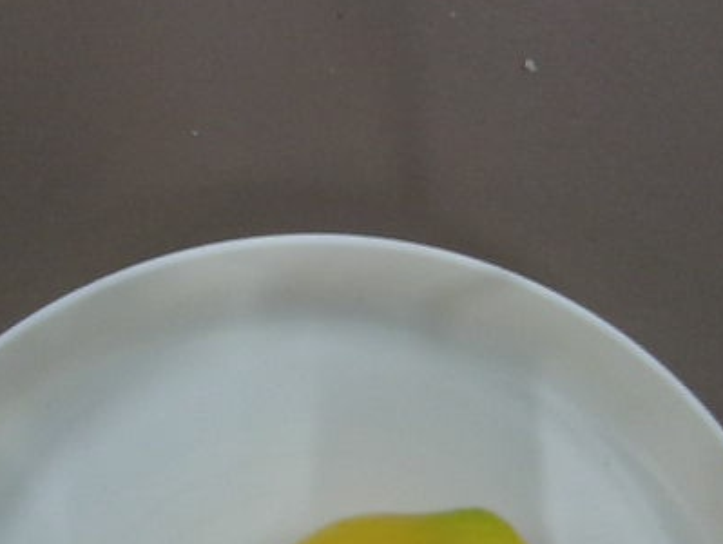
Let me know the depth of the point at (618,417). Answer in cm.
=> 16.0 cm.
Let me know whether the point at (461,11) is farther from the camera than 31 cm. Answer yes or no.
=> No.
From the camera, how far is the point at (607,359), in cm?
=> 15.6 cm.
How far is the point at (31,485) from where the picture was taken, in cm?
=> 15.5 cm.
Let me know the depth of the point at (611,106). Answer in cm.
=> 17.3 cm.
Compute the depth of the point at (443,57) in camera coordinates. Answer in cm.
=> 17.1 cm.
